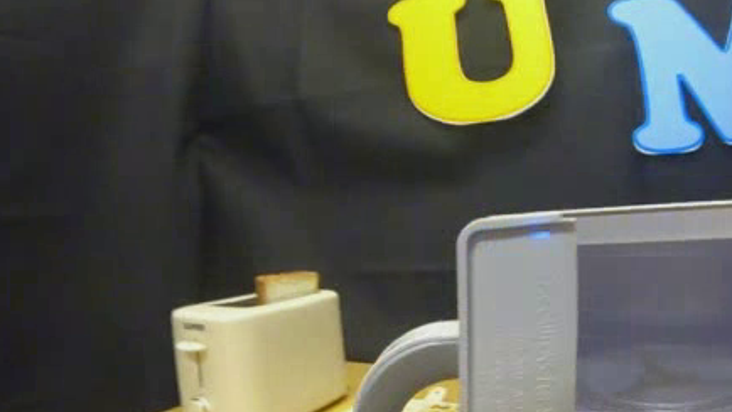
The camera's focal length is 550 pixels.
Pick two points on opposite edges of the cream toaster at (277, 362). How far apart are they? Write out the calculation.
True size ≈ 19.2 cm
Edge pixels: (177, 374), (345, 355)
Apparent size = √((345 - 177)² + (374 - 355)²) = 169 px
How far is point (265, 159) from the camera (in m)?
1.028
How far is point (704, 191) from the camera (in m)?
0.670
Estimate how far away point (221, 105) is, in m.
1.064
